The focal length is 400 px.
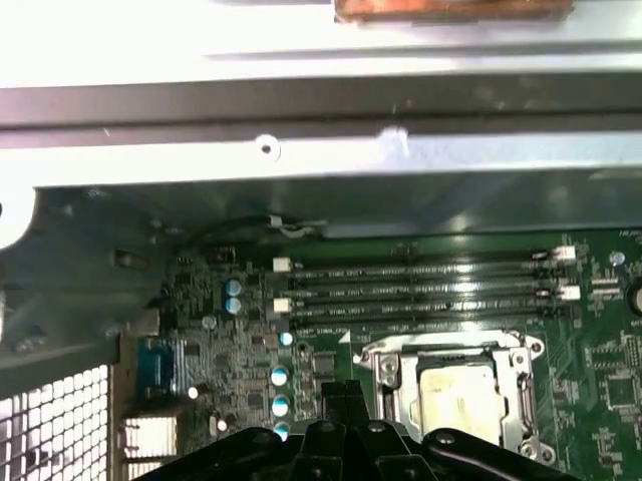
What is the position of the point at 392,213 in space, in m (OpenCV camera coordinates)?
(0.033, -0.014, 0.176)

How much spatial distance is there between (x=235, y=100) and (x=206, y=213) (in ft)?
0.292

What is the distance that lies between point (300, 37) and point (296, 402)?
0.732 ft

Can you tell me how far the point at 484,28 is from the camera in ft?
0.858

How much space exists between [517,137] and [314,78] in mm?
39

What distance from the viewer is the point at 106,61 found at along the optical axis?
25.1 centimetres

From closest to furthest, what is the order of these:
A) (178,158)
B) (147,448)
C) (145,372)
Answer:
1. (178,158)
2. (147,448)
3. (145,372)

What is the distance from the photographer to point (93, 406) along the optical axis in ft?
0.525

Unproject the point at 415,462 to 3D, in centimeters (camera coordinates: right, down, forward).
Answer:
(2.2, 5.0, 9.0)

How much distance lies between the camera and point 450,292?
8.51 inches

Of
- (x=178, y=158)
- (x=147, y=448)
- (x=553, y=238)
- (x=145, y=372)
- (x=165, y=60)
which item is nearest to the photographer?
(x=178, y=158)

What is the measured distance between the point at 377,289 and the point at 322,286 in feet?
0.098

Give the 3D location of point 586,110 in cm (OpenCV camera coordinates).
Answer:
(4.9, -2.5, 7.2)

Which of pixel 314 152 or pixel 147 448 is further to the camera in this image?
pixel 147 448

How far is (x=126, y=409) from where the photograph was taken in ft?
0.602

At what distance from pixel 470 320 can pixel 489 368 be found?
0.026 meters

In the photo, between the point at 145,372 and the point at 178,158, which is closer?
the point at 178,158

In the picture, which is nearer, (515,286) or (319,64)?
(515,286)

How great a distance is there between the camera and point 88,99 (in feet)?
0.236

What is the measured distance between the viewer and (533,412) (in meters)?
0.205

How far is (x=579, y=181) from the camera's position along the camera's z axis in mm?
124

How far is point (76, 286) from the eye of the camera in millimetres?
112

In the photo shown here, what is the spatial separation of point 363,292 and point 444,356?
5.4 cm
